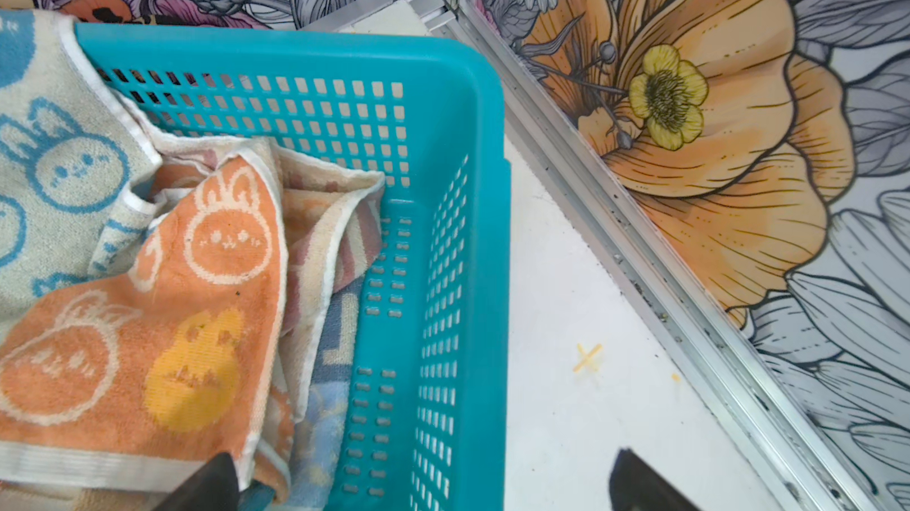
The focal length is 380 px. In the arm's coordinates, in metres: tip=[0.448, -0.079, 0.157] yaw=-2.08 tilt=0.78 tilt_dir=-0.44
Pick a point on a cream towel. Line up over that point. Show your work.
Cream towel: pixel (10, 163)
Where the gripper would land: (431, 435)
Offset right in the image ≈ -0.232 m
Offset up in the image ≈ 0.133 m
Image right, in the arm's axes = (cos(yaw), sin(yaw)) = (cos(-2.08), sin(-2.08)) = (-0.487, -0.873)
Image up, in the arm's axes = (-sin(yaw), cos(yaw)) = (0.873, -0.487)
Move = offset right × image right + offset up × image up = -0.232 × (-0.487, -0.873) + 0.133 × (0.873, -0.487) = (0.229, 0.138) m
Target = tip + move = (0.448, -0.079) + (0.229, 0.138) = (0.677, 0.059) m
Distance to move = √(0.229² + 0.138²) = 0.267 m
Lined up to begin with (within 0.02 m)? 0.267 ≥ 0.02, so no
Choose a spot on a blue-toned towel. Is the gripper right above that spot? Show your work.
Blue-toned towel: pixel (325, 407)
Where the gripper would land: (431, 435)
Offset right in the image ≈ -0.066 m
Offset up in the image ≈ 0.009 m
Image right, in the arm's axes = (cos(yaw), sin(yaw)) = (cos(-2.08), sin(-2.08)) = (-0.487, -0.873)
Image up, in the arm's axes = (-sin(yaw), cos(yaw)) = (0.873, -0.487)
Move = offset right × image right + offset up × image up = -0.066 × (-0.487, -0.873) + 0.009 × (0.873, -0.487) = (0.040, 0.053) m
Target = tip + move = (0.448, -0.079) + (0.040, 0.053) = (0.488, -0.026) m
Distance to move = √(0.040² + 0.053²) = 0.066 m
Lined up (within 0.02 m)? 0.066 ≥ 0.02, so no
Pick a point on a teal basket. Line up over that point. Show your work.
Teal basket: pixel (454, 92)
Where the gripper would land: (431, 435)
Offset right in the image ≈ 0.014 m
Offset up in the image ≈ 0.155 m
Image right, in the arm's axes = (cos(yaw), sin(yaw)) = (cos(-2.08), sin(-2.08)) = (-0.487, -0.873)
Image up, in the arm's axes = (-sin(yaw), cos(yaw)) = (0.873, -0.487)
Move = offset right × image right + offset up × image up = 0.014 × (-0.487, -0.873) + 0.155 × (0.873, -0.487) = (0.128, -0.088) m
Target = tip + move = (0.448, -0.079) + (0.128, -0.088) = (0.576, -0.167) m
Distance to move = √(0.128² + (-0.088)²) = 0.155 m
Lined up to begin with (within 0.02 m)? 0.155 ≥ 0.02, so no
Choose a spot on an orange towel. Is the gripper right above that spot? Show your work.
Orange towel: pixel (128, 356)
Where the gripper would land: (431, 435)
Offset right in the image ≈ -0.142 m
Offset up in the image ≈ 0.033 m
Image right, in the arm's axes = (cos(yaw), sin(yaw)) = (cos(-2.08), sin(-2.08)) = (-0.487, -0.873)
Image up, in the arm's axes = (-sin(yaw), cos(yaw)) = (0.873, -0.487)
Move = offset right × image right + offset up × image up = -0.142 × (-0.487, -0.873) + 0.033 × (0.873, -0.487) = (0.098, 0.108) m
Target = tip + move = (0.448, -0.079) + (0.098, 0.108) = (0.546, 0.029) m
Distance to move = √(0.098² + 0.108²) = 0.146 m
Lined up (within 0.02 m)? 0.146 ≥ 0.02, so no
